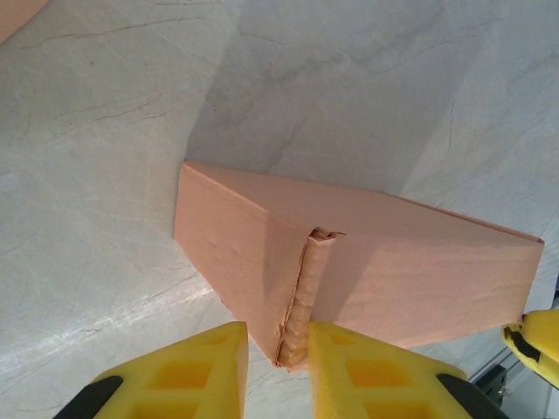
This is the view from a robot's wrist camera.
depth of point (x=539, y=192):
39.7 centimetres.
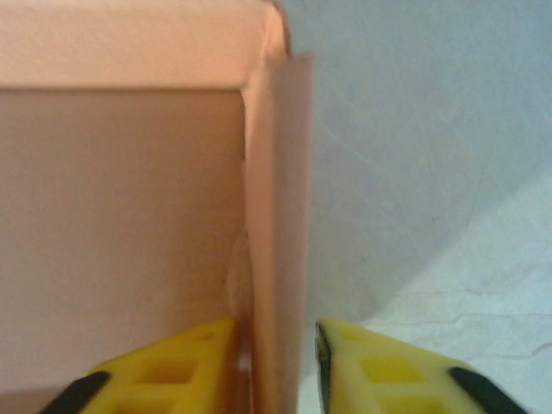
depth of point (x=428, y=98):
8.6 centimetres.
